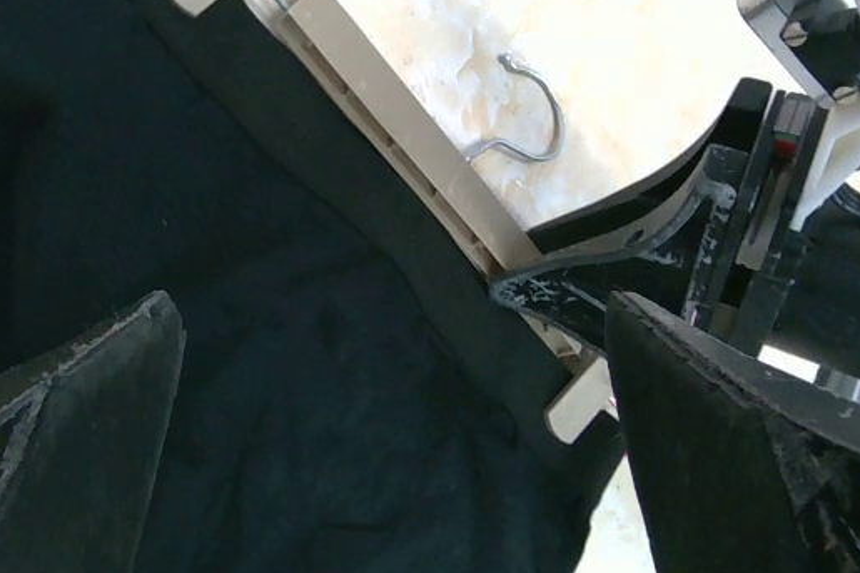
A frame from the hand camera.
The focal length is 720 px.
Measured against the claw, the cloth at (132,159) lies left.
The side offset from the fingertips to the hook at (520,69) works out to 61 mm to the right.
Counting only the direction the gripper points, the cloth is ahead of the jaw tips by 85 mm.
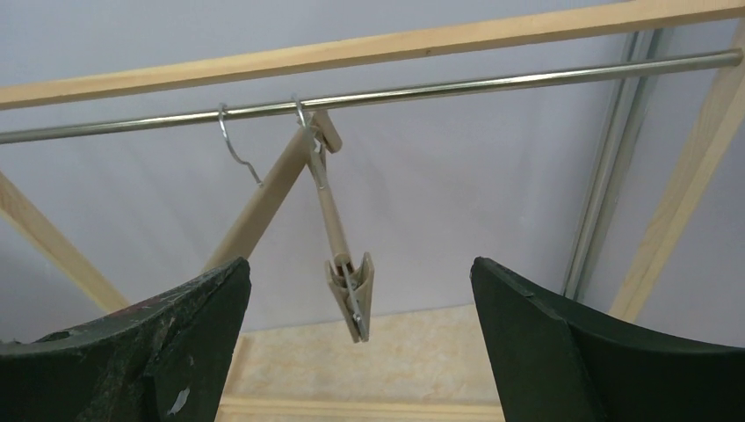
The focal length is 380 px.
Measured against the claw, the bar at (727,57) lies right.
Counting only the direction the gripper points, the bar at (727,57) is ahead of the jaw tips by 138 mm.
